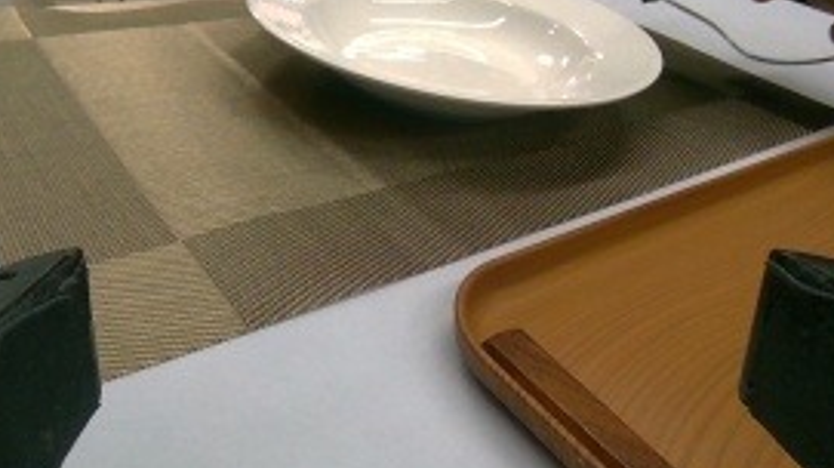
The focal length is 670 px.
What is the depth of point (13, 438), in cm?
7.1
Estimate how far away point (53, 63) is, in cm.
33.6
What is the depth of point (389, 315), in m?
0.213
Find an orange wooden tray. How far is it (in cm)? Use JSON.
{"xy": [604, 318], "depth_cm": 21.7}
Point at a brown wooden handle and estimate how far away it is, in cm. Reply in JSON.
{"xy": [613, 444], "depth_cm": 16.3}
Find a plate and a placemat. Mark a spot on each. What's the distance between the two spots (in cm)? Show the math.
Plate: at (463, 38), depth ≈ 40.1 cm
Placemat: at (253, 192), depth ≈ 26.1 cm
Offset in the image plane ≈ 15.1 cm
Depth offset = 40.1 − 26.1 = 14.0 cm
Total distance = √(offset in the image plane² + depth offset²) = √(15.1² + 14.0²) = 20.6 cm
